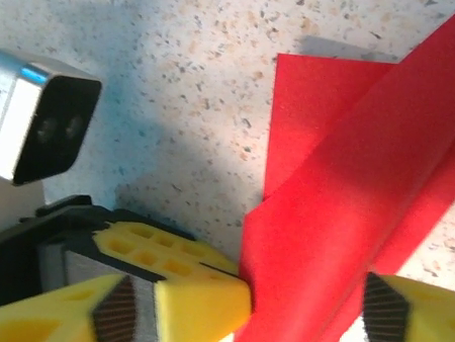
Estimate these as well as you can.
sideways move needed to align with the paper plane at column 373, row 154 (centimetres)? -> right by 3.8
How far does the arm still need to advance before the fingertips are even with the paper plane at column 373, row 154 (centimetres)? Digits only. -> 3.9
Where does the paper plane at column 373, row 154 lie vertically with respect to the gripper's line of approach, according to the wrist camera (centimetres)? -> up by 1.7
